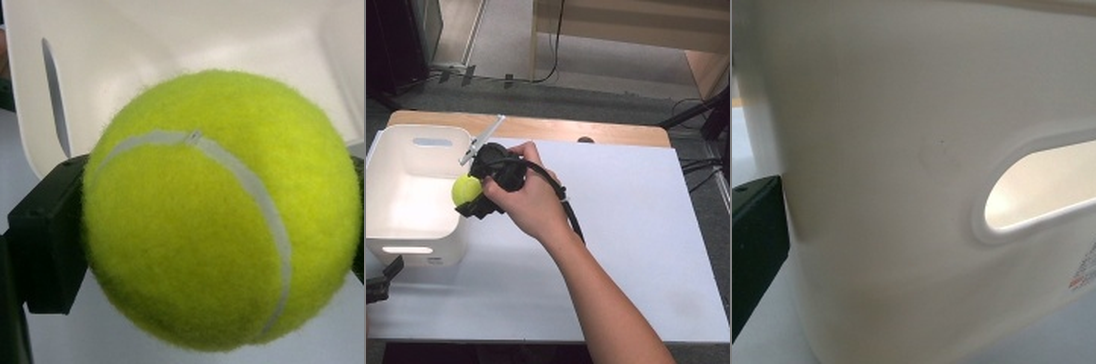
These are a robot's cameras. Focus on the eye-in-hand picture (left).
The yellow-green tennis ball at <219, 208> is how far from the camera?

Approx. 6.2 centimeters.

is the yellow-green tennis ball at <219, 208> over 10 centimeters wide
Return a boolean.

False

